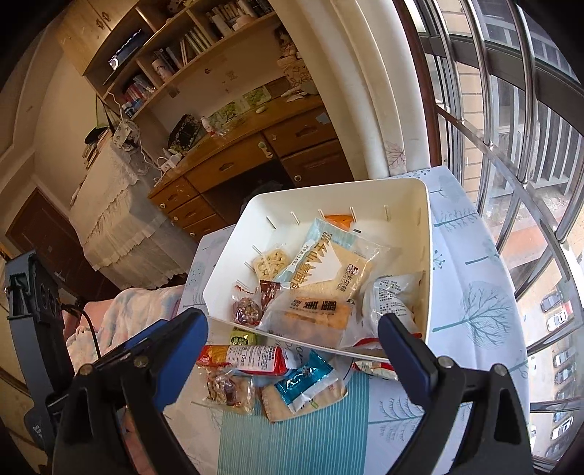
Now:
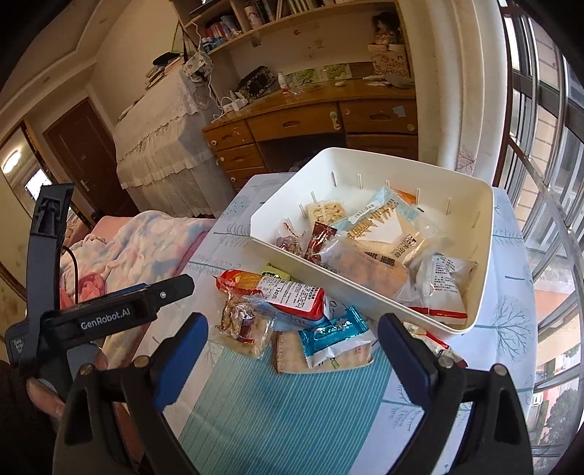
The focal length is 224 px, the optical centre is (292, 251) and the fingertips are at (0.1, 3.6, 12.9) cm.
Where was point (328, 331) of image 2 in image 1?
[297, 381]
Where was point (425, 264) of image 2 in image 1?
[368, 295]
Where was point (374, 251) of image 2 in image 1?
[316, 298]
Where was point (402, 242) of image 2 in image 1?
[344, 274]
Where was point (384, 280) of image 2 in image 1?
[324, 332]
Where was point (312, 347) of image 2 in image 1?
[290, 396]
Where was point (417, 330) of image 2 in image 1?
[371, 364]
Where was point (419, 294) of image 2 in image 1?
[368, 327]
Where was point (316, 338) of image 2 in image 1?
[290, 388]
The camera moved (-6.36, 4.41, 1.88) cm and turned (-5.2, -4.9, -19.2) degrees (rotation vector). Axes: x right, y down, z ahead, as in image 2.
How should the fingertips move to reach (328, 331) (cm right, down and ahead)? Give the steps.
Same point in image 1: (297, 381)
Lens distortion: too large to triangulate
Depth by eye: about 24.4 cm
Right of the camera: about 4.1 cm
Down from the camera: about 9.2 cm
From the fingertips = (right, down, depth) - fingertips = (4.1, 9.2, 24.4) - (0.1, 3.6, 12.9) = (4.0, 5.6, 11.5) cm
Is that point where the fingertips would close? no
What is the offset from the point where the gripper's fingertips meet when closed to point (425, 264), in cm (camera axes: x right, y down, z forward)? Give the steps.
Same point in image 1: (368, 295)
Lens distortion: too large to triangulate
Depth by eye: about 22.8 cm
Right of the camera: about 15.4 cm
Down from the camera: about 1.5 cm
From the fingertips = (right, down, depth) - fingertips = (15.4, 1.5, 22.8) - (0.1, 3.6, 12.9) = (15.3, -2.1, 9.9) cm
Is that point where the fingertips would close? no
